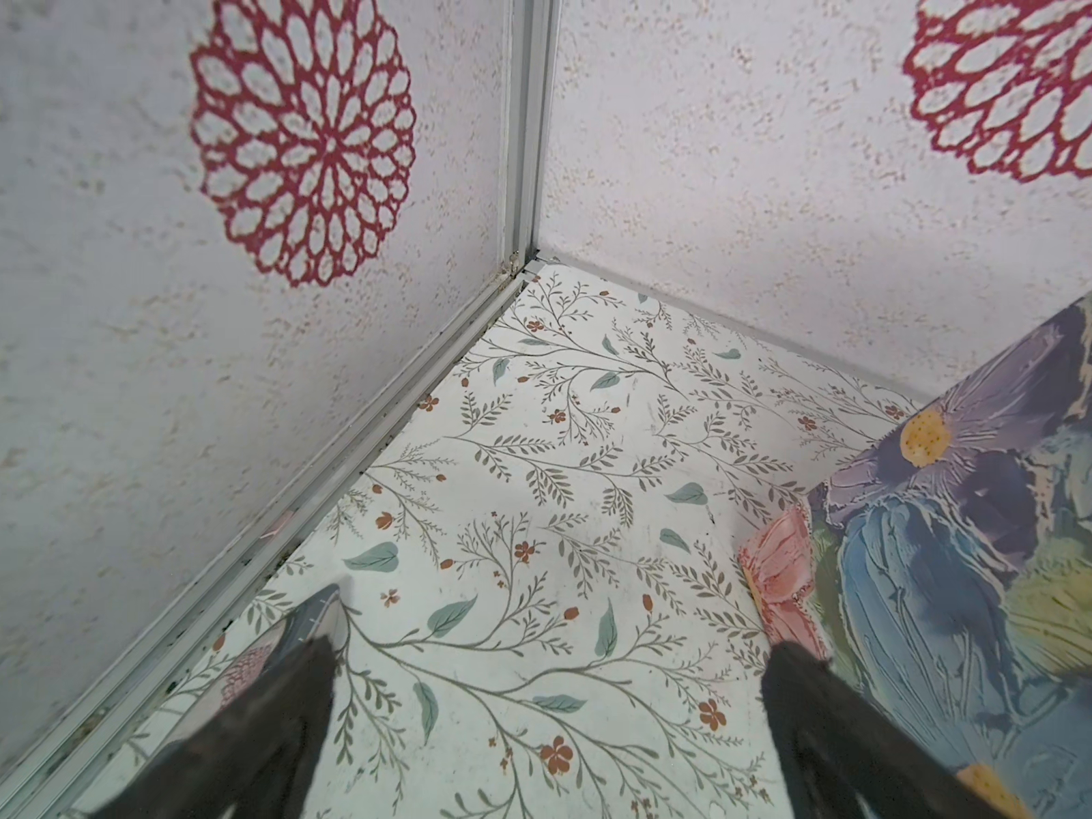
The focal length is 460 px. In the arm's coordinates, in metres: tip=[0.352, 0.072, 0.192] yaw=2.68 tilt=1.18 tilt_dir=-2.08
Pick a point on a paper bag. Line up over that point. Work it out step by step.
Paper bag: at (1065, 531)
Going straight down, the gripper lands at: (507, 768)
Gap right in the image: about 0.154 m
Gap up in the image: about 0.036 m
Image right, in the arm's axes = (cos(yaw), sin(yaw)) = (cos(2.68), sin(2.68)) = (-0.895, 0.445)
Image up, in the arm's axes = (-sin(yaw), cos(yaw)) = (-0.445, -0.895)
Move = gap right * image right + gap up * image up = 0.154 * (-0.895, 0.445) + 0.036 * (-0.445, -0.895) = (-0.154, 0.036) m
New position = tip + move = (0.352, 0.072) + (-0.154, 0.036) = (0.198, 0.108) m
Length of the move = sqrt((-0.154)^2 + 0.036^2) = 0.158 m
Lined up to begin with (within 0.02 m)? 0.158 >= 0.02, so no
